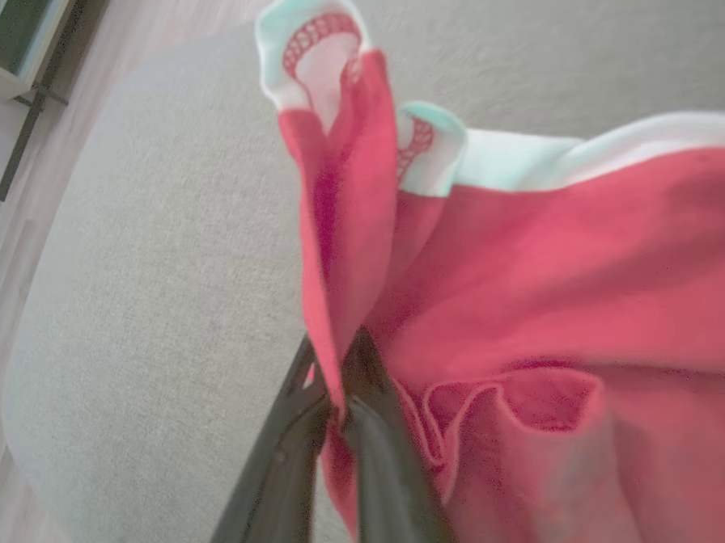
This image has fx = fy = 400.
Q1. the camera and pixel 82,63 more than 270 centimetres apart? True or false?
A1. False

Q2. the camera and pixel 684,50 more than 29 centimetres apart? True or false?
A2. False

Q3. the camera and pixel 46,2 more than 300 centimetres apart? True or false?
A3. False

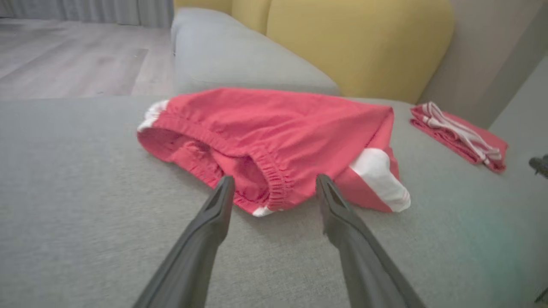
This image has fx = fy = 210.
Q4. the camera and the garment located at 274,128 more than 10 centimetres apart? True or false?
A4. True

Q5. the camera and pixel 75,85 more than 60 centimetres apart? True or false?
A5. True

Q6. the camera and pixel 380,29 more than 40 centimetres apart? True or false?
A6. True

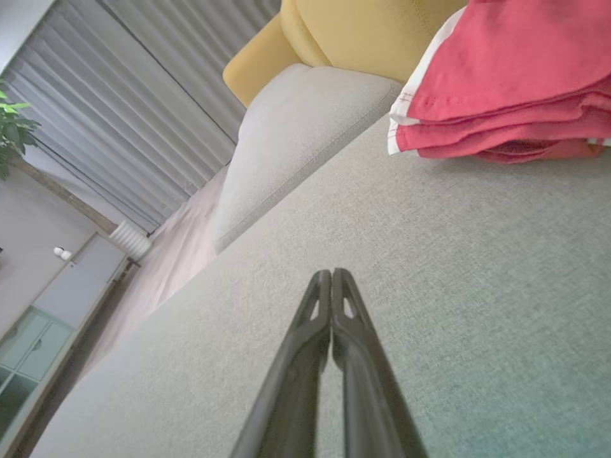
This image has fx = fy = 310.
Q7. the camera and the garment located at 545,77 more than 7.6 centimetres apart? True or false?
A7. True

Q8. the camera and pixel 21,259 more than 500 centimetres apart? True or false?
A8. False

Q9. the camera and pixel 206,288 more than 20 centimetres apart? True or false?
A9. True

